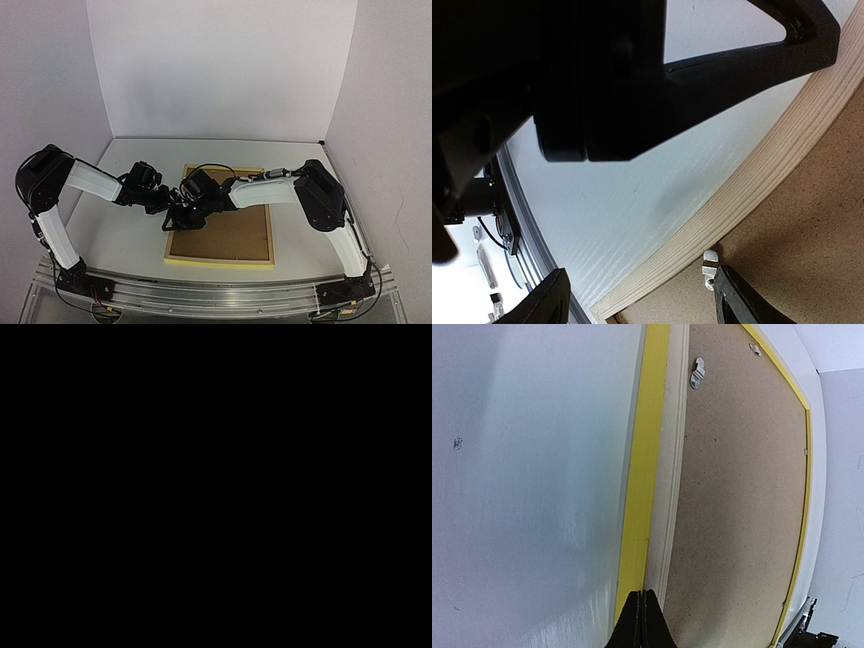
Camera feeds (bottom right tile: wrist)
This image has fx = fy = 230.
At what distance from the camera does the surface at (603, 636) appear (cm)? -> Close to 10.2 cm.
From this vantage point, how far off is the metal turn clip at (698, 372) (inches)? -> Depth: 5.0 in.
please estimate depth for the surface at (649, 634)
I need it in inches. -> About 2.4 in from the camera.
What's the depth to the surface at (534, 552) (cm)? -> About 8.2 cm.
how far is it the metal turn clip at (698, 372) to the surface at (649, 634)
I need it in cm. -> About 13.6 cm, straight-line.
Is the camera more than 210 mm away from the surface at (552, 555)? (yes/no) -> No
